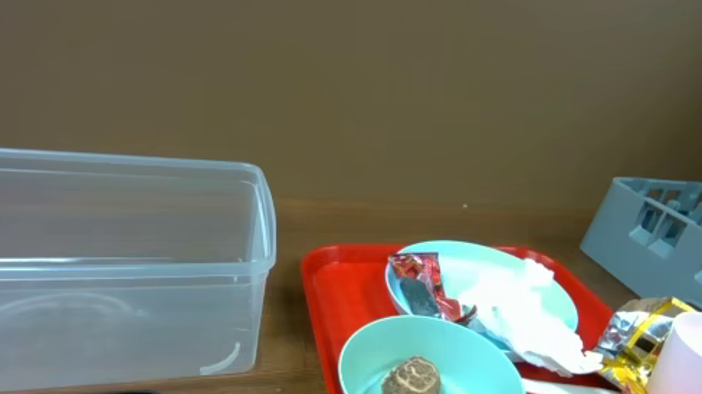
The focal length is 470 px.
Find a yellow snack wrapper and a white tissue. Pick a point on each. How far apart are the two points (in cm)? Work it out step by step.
Yellow snack wrapper: pixel (637, 328), depth ≈ 36.8 cm
White tissue: pixel (512, 318), depth ≈ 35.7 cm
Offset in the image plane ≈ 10.3 cm
Depth offset = 36.8 - 35.7 = 1.1 cm
Distance = √(offset in the image plane² + depth offset²) = √(10.3² + 1.1²) = 10.4 cm
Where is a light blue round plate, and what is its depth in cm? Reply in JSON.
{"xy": [459, 253], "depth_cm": 51.8}
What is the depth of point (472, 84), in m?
0.61
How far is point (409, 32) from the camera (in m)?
0.55
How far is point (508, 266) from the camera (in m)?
0.51
